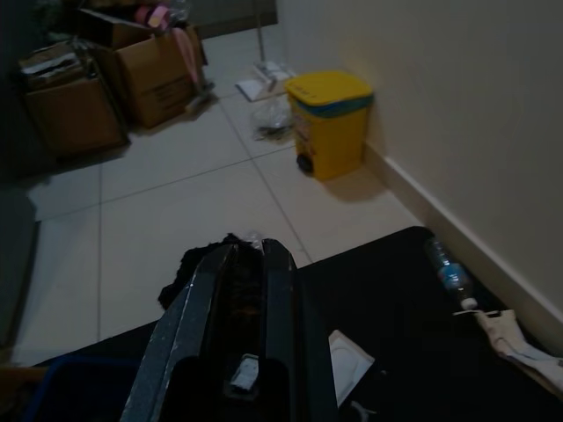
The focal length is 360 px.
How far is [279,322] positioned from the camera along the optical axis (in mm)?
72

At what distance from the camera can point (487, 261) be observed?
843 millimetres

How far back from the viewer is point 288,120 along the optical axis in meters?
1.431

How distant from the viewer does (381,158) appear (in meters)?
1.158

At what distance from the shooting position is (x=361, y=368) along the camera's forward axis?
0.747 m

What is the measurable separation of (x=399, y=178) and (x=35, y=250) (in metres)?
1.155

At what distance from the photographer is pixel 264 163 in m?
1.356

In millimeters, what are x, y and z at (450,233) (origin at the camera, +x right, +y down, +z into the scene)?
(449, 72, 938)

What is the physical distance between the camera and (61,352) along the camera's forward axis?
0.853m

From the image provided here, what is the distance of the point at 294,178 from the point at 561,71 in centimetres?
81.2

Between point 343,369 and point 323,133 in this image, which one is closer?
point 343,369

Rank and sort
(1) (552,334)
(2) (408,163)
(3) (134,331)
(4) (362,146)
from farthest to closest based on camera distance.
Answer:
1. (4) (362,146)
2. (2) (408,163)
3. (3) (134,331)
4. (1) (552,334)

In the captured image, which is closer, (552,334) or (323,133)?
(552,334)

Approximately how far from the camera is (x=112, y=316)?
910 millimetres

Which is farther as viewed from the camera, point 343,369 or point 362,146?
point 362,146

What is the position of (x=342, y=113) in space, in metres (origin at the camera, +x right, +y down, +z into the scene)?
(0.186, -0.282, 1.083)

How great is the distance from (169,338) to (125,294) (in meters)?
0.991

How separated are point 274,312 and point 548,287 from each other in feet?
2.829

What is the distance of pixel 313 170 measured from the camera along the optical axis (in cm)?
125.1

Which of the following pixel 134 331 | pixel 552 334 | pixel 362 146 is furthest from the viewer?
pixel 362 146

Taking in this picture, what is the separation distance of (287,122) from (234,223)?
52.5 centimetres

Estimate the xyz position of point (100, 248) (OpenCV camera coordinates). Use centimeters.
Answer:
(-55.3, 12.9, 108.4)

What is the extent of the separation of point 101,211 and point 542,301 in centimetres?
126.7
